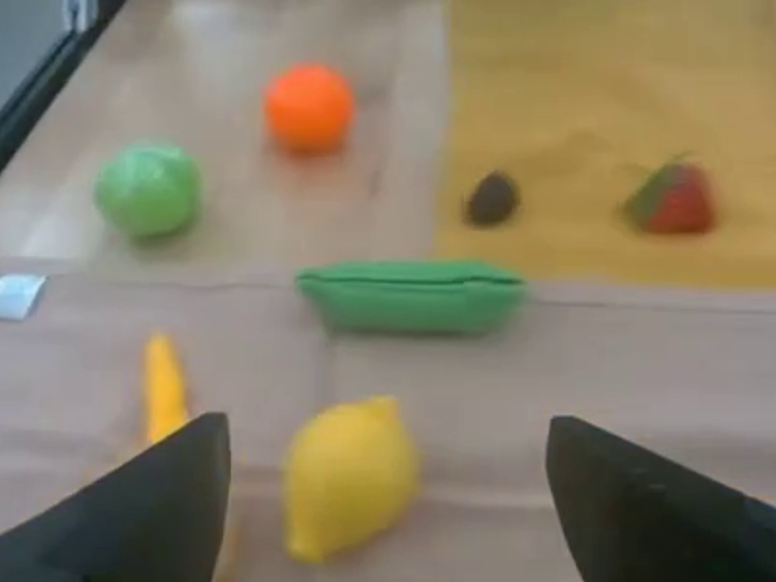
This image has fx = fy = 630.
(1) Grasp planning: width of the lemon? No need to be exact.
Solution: 5 centimetres
